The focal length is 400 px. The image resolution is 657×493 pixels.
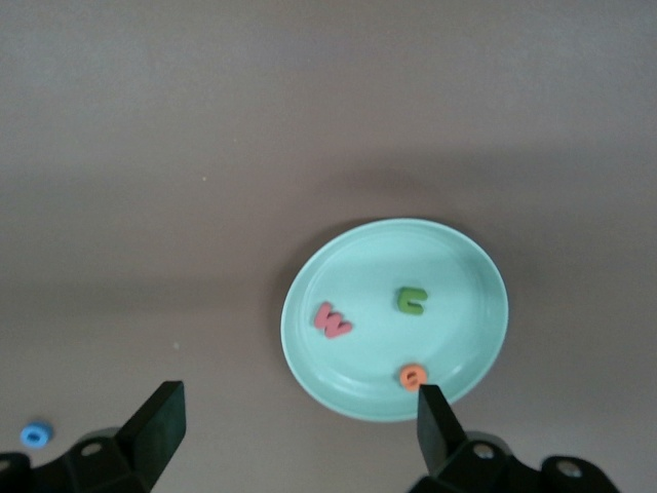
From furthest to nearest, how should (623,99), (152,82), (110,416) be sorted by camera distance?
(110,416), (623,99), (152,82)

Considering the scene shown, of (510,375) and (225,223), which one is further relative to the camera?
(510,375)

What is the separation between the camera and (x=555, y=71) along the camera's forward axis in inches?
12.02

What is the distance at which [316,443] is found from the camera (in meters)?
0.42

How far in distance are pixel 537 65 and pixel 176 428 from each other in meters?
0.34

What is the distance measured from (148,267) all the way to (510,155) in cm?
32.0

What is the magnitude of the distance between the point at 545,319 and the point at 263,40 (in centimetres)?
35.0

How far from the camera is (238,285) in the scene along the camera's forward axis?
351 mm

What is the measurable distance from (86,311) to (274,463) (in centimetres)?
24.5

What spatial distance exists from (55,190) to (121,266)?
0.256 ft

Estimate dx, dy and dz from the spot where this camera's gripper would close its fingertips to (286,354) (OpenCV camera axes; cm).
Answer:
(-2.7, 3.3, 18.1)

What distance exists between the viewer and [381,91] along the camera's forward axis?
0.30 m

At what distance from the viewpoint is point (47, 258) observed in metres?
0.33

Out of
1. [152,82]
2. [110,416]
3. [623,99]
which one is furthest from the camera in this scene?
[110,416]

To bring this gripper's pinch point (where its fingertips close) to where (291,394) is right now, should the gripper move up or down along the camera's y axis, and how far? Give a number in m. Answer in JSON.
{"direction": "down", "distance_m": 0.086}

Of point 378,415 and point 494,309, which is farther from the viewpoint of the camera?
point 378,415

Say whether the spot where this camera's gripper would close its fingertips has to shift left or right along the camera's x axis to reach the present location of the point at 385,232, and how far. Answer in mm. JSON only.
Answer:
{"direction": "right", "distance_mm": 57}

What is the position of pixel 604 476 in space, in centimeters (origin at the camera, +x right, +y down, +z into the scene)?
(6.6, 5.5, 9.5)

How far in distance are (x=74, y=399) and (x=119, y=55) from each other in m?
0.32

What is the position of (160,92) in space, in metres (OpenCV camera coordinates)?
(-0.128, -0.117, 0.296)

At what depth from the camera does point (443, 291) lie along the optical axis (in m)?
0.36

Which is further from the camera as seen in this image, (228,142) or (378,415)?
(378,415)

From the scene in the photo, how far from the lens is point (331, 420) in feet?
1.33

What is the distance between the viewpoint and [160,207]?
325mm

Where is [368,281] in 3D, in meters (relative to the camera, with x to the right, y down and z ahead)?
(0.033, 0.030, 0.353)

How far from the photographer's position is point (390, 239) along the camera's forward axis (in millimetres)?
339

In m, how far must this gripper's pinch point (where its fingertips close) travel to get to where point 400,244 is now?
0.20
